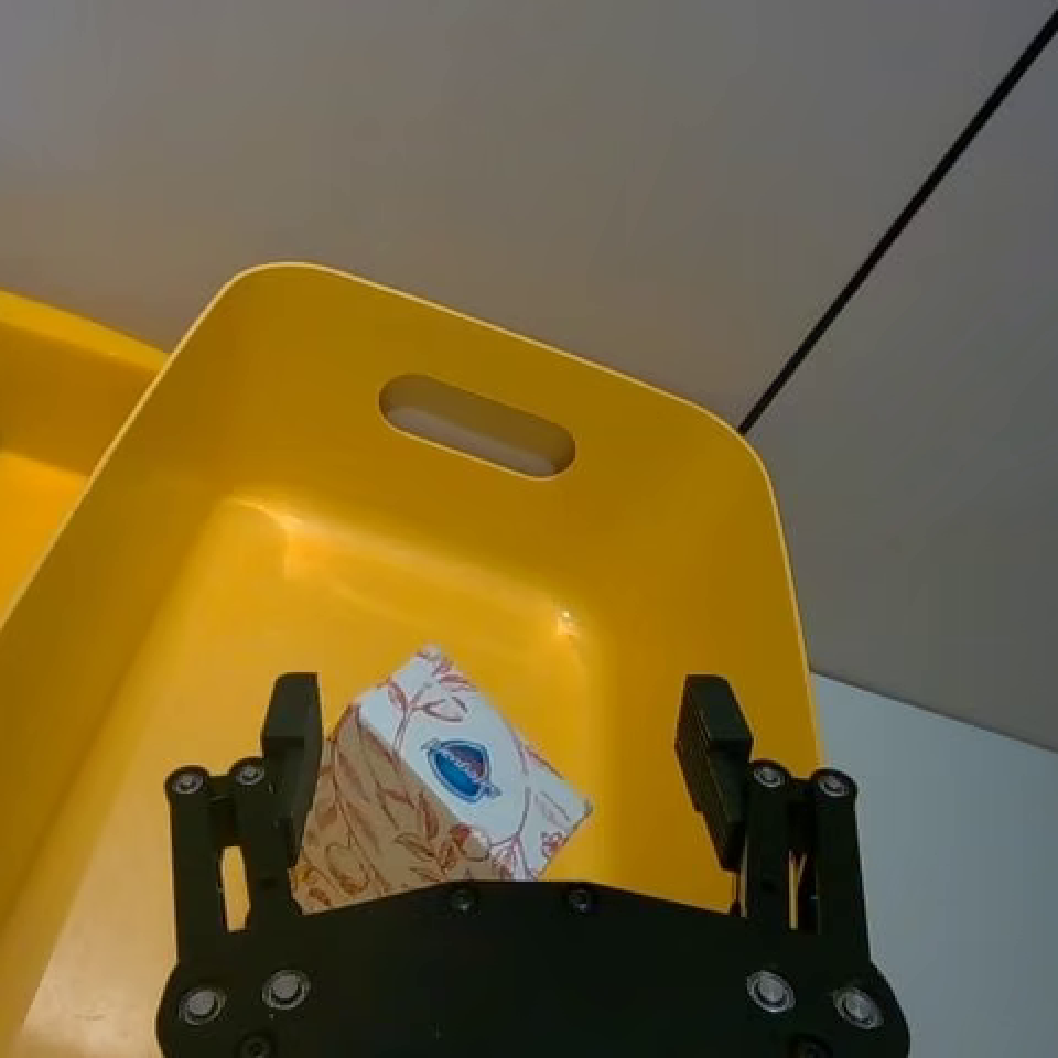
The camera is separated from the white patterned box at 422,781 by 0.209 m.
